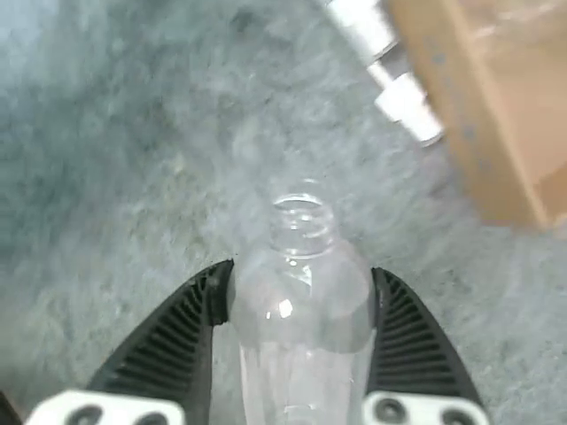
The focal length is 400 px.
<question>Give me the depth of the point at (110, 147). Report lengths in cm. Use a full sentence.</question>
<answer>The z-distance from the camera to the point at (110, 147) is 22.3 cm.</answer>
<question>Give me the depth of the point at (234, 281). Report lengths in cm. Use a full sentence.</question>
<answer>The z-distance from the camera to the point at (234, 281) is 12.4 cm.</answer>
<question>Give me the depth of the point at (543, 208). Report lengths in cm. Use a full sentence.</question>
<answer>The z-distance from the camera to the point at (543, 208) is 21.3 cm.</answer>
<question>Give me the depth of the point at (545, 191). Report lengths in cm. Use a full sentence.</question>
<answer>The z-distance from the camera to the point at (545, 191) is 25.4 cm.</answer>
<question>Give me the depth of the point at (372, 312). Report lengths in cm. Use a full sentence.</question>
<answer>The z-distance from the camera to the point at (372, 312) is 12.1 cm.</answer>
<question>Give me the depth of the point at (63, 333). Report lengths in cm. Use a full sentence.</question>
<answer>The z-distance from the camera to the point at (63, 333) is 22.4 cm.</answer>
